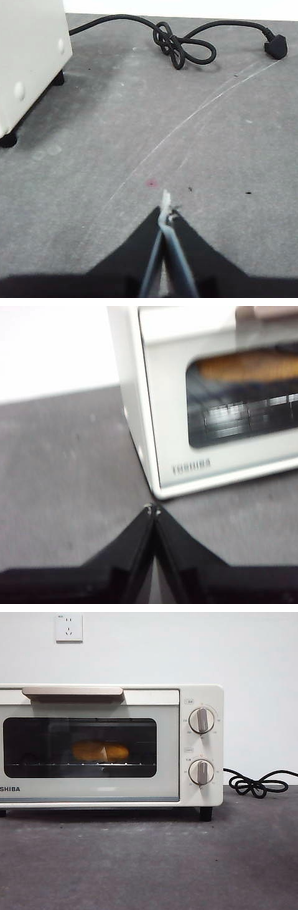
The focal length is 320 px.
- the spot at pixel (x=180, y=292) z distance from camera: 92 mm
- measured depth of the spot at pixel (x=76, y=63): 514 mm
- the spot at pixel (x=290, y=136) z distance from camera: 349 mm
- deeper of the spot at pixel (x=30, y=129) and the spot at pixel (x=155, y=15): the spot at pixel (x=155, y=15)
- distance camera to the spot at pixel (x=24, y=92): 336 mm
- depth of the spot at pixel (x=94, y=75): 481 mm
